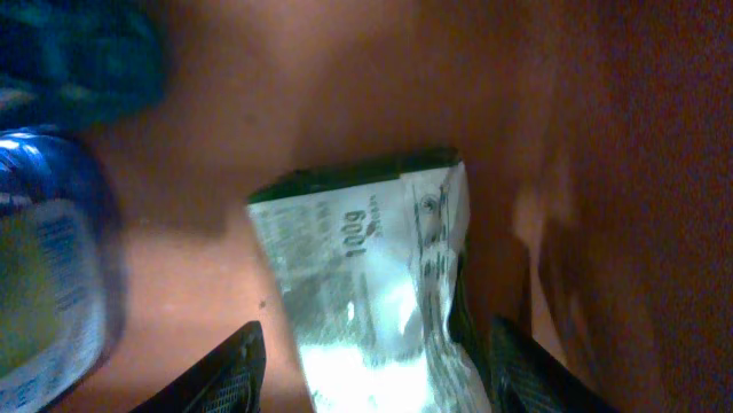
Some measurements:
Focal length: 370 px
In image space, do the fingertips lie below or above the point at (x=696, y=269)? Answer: Below.
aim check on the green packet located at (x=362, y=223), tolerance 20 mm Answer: Nope.
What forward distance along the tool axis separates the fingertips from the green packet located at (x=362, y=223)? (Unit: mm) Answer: Approximately 6 mm.
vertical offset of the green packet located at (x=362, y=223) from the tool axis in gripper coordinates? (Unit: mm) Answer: Up by 31 mm.
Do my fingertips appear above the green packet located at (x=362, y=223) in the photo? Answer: Nope.
